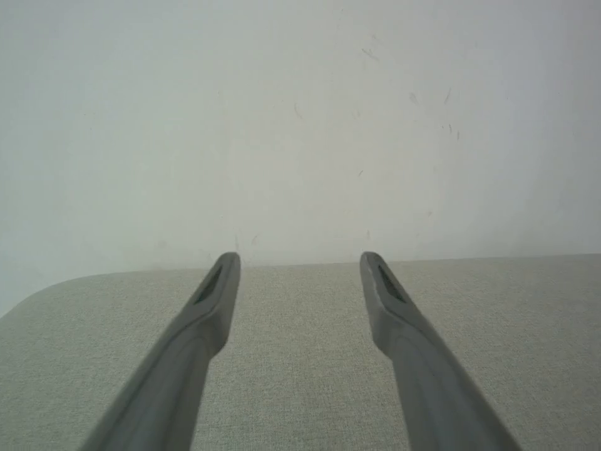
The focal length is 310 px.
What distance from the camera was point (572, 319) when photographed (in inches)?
13.00

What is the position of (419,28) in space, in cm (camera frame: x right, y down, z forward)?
(19.1, -31.7, 49.2)

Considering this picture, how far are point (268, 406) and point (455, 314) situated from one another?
0.767 feet

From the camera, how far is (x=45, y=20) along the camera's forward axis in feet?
1.496

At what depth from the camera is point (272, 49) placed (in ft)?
1.613

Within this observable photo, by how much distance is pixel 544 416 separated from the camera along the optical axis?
220mm

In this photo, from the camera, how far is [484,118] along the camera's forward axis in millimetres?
552

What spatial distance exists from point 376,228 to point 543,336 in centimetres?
35.4

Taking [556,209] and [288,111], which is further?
[556,209]

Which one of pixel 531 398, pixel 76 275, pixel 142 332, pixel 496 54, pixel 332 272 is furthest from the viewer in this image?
pixel 76 275

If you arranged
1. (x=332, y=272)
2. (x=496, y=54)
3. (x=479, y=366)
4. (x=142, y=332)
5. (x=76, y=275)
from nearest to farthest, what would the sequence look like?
(x=479, y=366) < (x=142, y=332) < (x=332, y=272) < (x=496, y=54) < (x=76, y=275)

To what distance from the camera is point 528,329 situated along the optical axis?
1.033 ft

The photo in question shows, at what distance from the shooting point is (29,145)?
521 millimetres

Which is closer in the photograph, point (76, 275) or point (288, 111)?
point (288, 111)

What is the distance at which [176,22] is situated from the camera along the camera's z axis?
470mm

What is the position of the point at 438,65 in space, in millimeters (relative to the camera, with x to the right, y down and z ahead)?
(232, -270, 514)

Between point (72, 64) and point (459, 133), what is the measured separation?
2.148 ft

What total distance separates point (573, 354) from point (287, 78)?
1.706ft

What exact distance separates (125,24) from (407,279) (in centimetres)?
55.8

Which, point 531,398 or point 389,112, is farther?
point 389,112

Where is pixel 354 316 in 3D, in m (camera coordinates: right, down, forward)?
(0.062, 0.104, 0.344)

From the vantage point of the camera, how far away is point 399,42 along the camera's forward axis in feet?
1.635

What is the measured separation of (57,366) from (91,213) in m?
0.358
